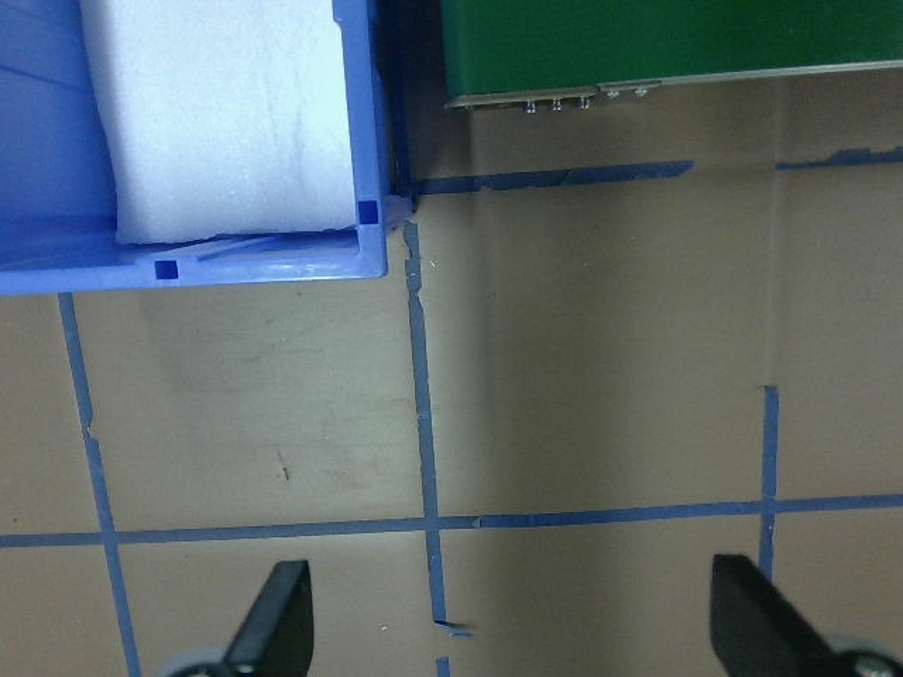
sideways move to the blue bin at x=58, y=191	Left 233 mm
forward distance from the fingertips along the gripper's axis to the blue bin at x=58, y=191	213 mm
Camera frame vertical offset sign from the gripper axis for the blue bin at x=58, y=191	Up
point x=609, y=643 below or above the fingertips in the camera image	Below
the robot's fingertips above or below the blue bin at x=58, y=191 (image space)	Below
